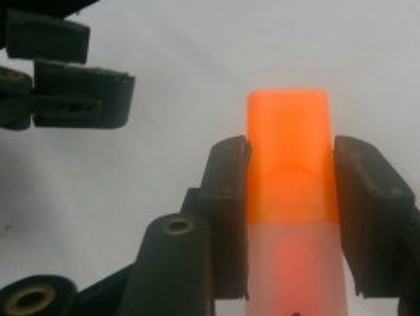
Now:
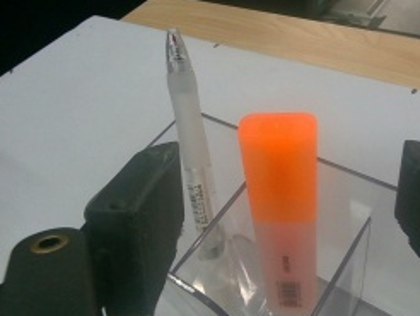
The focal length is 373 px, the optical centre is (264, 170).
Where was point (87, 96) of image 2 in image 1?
[306, 5]
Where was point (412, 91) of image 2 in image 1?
out of view
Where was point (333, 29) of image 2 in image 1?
out of view
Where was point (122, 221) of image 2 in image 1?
on the gripper
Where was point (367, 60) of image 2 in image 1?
out of view
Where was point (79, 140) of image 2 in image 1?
[305, 63]
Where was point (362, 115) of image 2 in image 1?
out of view
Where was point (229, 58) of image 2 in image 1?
out of view
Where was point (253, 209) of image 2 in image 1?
moved
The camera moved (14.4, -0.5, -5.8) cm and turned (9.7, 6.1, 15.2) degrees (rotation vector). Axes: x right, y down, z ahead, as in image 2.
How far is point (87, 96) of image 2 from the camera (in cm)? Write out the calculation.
In image 1: (306, 5)
Lens distortion: small
Corrected for the turn = (306, 5) rotated by (-9.7, -6.1, -15.2) degrees = (231, 76)
Shift in x = 231 − 87 = 144 px
Pixels from centre = 231 − 264 = -33 px
Depth = (focal length × move right − pixels from centre × move ahead) / shift = (373 × 14.4 − (-33) × (-5.8)) / 144 = (5371.2 − 191.4) / 144 = 5179.8 / 144 = 36.0 cm
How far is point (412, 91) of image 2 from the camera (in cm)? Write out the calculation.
In image 1: out of view, so can't triangulate
Depth by eye ≈ 29.2 cm
